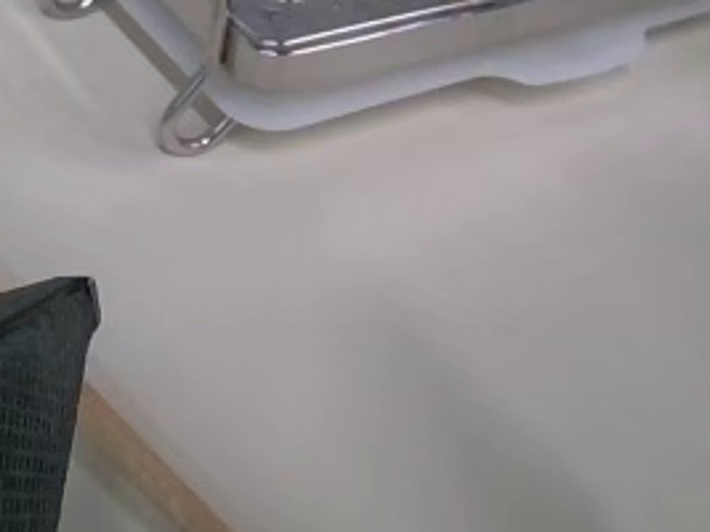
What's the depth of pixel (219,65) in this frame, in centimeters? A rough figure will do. I'd estimate 21 cm.
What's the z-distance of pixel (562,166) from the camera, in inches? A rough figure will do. Somewhere near 9 in.
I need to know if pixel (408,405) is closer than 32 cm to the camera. Yes
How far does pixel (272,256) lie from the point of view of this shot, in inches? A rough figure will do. About 8 in from the camera.
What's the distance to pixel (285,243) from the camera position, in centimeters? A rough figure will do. Roughly 20 cm.
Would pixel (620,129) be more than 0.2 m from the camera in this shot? Yes
